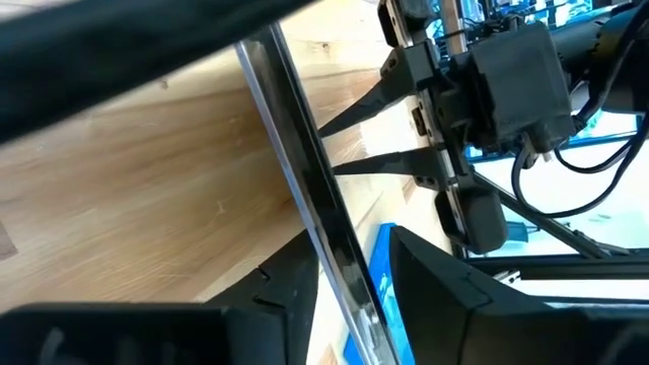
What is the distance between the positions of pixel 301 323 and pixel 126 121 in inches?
3.72

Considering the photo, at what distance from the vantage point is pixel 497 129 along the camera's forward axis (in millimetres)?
173

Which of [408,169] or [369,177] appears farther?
[369,177]

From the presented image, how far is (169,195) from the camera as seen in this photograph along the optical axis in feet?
0.417

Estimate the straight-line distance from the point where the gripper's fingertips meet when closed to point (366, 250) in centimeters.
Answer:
18.2

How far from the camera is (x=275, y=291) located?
0.210 feet

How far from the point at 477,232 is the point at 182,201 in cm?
18.9

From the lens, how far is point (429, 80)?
0.213 meters

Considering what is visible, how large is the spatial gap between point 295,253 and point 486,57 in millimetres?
155

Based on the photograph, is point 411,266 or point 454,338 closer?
point 454,338

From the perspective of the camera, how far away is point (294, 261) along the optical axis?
79 millimetres

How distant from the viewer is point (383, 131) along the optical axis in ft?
1.212

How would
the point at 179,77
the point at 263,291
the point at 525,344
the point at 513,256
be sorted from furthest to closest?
the point at 513,256 > the point at 179,77 > the point at 263,291 > the point at 525,344

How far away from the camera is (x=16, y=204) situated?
87mm

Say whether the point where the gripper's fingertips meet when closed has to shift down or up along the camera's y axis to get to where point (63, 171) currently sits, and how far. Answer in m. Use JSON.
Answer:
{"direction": "up", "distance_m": 0.023}

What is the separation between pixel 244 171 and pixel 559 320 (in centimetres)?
14.6

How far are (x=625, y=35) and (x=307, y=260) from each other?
0.686 feet

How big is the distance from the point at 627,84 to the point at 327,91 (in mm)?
181

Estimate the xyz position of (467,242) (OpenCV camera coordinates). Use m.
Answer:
(0.099, 0.040, 0.229)

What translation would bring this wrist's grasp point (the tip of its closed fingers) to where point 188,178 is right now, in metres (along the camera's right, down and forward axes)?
(-0.067, -0.022, 0.025)

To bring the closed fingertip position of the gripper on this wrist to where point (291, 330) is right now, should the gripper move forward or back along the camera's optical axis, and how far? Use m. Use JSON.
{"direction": "back", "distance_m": 0.045}

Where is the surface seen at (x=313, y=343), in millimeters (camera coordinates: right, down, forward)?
(-8, 94, 196)

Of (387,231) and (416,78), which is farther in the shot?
(387,231)

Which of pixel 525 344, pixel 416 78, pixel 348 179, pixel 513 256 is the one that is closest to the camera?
pixel 525 344

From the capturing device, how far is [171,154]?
130 millimetres

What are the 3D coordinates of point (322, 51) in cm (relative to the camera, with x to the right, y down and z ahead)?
(-0.3, -10.7, 26.1)

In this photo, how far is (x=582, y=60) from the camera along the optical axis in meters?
0.186
